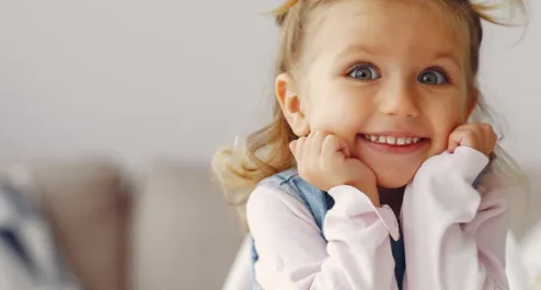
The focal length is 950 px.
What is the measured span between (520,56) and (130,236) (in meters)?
1.10

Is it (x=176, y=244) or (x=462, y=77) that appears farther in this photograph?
(x=176, y=244)

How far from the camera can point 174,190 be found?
2.35 m

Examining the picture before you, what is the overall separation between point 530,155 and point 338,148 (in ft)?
6.35

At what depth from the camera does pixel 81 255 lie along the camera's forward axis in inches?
91.9

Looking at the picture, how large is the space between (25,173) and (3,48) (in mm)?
493

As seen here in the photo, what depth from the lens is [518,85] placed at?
8.13 ft

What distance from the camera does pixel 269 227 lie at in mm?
788

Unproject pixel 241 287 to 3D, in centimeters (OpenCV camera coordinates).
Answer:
(-3, 16, 110)

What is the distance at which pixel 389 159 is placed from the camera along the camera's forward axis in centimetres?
78

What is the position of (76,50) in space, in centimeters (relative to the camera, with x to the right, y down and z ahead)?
(-54, -26, 262)

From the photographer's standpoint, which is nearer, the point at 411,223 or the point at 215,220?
the point at 411,223

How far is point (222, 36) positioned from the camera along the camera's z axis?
2.57m

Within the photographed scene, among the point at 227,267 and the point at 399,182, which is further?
the point at 227,267

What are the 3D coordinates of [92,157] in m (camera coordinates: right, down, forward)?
(-0.46, 0.03, 2.47)

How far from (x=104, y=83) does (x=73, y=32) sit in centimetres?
16

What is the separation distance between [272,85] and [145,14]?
68.2 inches

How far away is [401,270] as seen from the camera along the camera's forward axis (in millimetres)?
830

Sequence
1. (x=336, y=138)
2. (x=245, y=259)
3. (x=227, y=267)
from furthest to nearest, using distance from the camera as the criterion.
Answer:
(x=227, y=267), (x=245, y=259), (x=336, y=138)

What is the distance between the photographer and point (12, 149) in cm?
267

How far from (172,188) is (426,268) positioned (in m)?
1.64

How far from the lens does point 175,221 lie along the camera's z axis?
2324 millimetres

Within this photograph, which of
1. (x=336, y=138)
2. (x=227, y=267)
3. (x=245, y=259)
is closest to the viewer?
(x=336, y=138)
